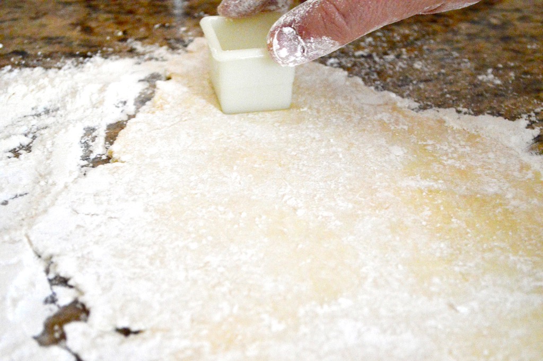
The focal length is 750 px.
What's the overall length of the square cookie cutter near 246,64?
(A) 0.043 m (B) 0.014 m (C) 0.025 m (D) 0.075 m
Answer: A
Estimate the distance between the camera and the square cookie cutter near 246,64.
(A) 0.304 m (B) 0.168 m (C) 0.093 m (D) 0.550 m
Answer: A
